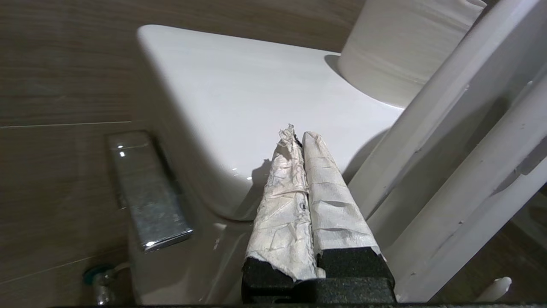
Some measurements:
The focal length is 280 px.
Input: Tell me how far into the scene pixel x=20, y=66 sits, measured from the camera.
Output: ~25.9 cm
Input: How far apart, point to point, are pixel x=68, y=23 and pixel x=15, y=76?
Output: ~7.3 cm
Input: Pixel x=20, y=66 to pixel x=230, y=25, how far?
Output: ~22.3 cm
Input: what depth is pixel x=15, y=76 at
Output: ~26.2 cm
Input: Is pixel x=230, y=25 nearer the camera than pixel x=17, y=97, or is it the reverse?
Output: pixel x=17, y=97
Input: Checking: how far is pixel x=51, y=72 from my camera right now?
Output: ~27.6 cm
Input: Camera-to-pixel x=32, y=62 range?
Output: ~26.2 cm
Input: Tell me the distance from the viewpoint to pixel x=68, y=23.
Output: ~25.8 cm
